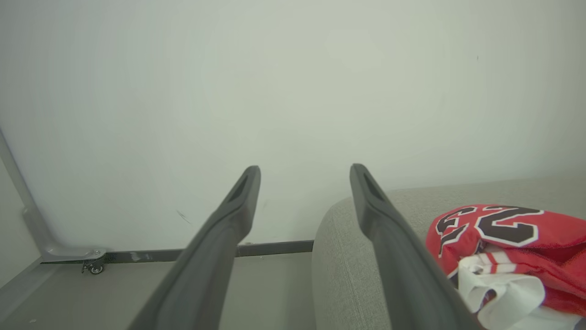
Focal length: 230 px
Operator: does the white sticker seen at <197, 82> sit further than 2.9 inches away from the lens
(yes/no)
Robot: Not in the image.
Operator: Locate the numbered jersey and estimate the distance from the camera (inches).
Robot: <503, 229>, 7 inches
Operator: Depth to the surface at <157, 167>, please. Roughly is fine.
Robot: Approx. 28 inches.
